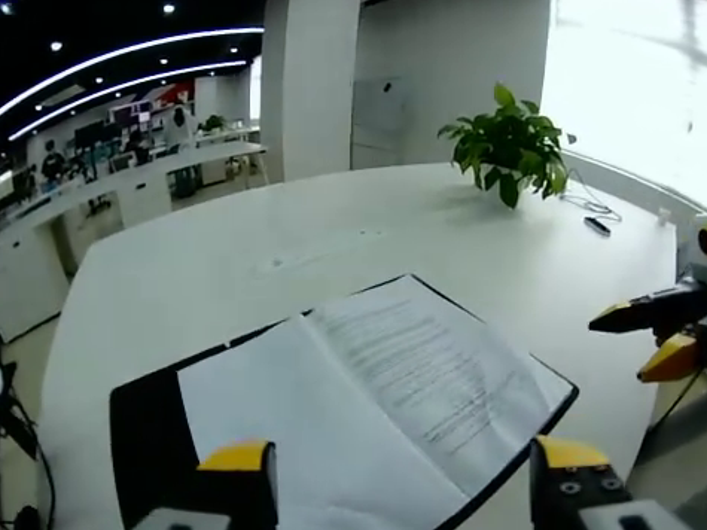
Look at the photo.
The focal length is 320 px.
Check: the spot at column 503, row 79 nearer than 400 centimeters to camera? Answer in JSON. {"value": true}
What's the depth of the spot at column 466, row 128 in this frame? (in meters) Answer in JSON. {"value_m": 0.872}
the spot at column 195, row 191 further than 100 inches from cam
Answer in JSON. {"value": true}
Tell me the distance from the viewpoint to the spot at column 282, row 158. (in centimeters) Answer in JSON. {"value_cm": 273.1}
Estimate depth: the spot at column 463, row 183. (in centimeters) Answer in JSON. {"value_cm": 112.2}
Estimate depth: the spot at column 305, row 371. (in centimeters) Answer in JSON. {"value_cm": 32.6}
